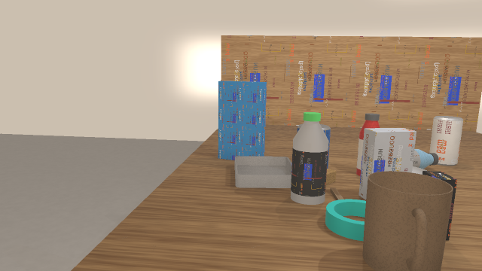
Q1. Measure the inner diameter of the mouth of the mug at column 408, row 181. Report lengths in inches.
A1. 3 in.

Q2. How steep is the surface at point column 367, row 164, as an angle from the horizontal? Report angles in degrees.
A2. 90 degrees.

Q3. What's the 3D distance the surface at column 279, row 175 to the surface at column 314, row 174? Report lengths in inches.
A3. 4 in.

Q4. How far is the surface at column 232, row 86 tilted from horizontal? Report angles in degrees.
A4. 90 degrees.

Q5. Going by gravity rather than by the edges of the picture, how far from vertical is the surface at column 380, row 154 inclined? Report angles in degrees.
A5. 0 degrees.

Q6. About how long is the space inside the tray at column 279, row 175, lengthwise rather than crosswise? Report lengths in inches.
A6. 6 in.

